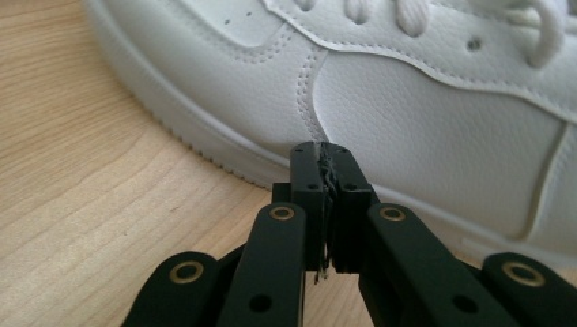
(1) Need to know the nearer one: pixel (535, 299) or pixel (53, 239).
Solution: pixel (535, 299)
(2) Which has more distance from the camera: pixel (376, 275) or pixel (112, 109)?
Solution: pixel (112, 109)
(3) Pixel (149, 314) is how far from the camera in centimeters? No need to be exact.
Solution: around 5 cm
